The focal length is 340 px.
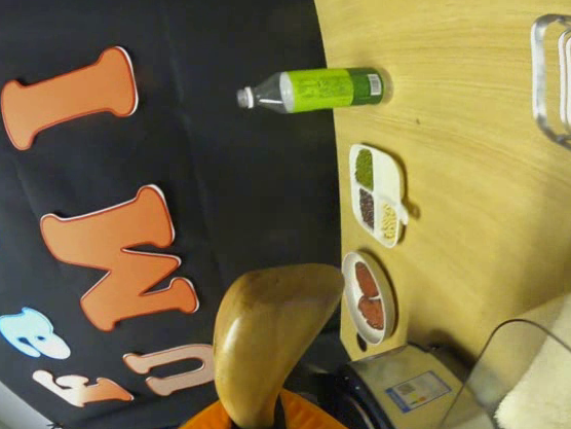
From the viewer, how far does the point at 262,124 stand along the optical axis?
61.8 cm

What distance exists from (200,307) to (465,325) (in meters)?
0.616

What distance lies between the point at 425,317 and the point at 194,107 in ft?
1.853

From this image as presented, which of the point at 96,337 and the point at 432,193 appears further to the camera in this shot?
the point at 96,337

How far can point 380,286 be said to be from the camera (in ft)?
1.724

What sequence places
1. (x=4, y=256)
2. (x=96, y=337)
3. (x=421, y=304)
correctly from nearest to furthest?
(x=421, y=304)
(x=4, y=256)
(x=96, y=337)

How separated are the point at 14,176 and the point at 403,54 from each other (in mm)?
718

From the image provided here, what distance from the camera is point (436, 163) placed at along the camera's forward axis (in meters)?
0.350

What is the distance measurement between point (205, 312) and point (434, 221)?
611mm

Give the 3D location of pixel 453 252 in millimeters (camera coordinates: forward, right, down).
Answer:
(355, 203, 47)

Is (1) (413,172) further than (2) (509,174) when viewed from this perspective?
Yes

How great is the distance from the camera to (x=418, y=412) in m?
0.250

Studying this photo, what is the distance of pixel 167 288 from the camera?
712mm

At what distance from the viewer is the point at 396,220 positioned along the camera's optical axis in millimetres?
454

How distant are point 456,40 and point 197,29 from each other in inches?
17.73

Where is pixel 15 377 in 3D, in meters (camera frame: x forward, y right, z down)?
(0.593, -0.784, 0.522)

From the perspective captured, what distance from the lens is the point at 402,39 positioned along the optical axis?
0.322 meters

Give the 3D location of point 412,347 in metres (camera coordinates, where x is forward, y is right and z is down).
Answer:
(0.375, 0.172, 0.191)

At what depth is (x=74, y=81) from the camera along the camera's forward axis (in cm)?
47.1

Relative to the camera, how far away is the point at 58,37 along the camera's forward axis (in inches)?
16.36

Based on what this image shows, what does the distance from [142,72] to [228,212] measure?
0.369 meters

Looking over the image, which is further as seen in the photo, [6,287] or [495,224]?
[6,287]

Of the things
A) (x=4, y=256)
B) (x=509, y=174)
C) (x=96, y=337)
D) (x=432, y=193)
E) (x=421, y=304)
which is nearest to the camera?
(x=509, y=174)
